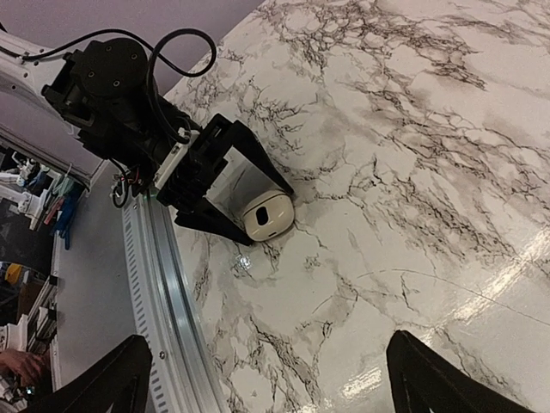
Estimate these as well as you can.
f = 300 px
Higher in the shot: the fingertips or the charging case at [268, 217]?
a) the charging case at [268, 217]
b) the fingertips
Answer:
a
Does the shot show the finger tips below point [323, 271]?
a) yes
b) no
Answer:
a
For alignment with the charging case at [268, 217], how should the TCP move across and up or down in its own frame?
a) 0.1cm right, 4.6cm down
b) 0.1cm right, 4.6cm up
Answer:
a
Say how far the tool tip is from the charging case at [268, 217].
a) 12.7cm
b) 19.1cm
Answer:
b
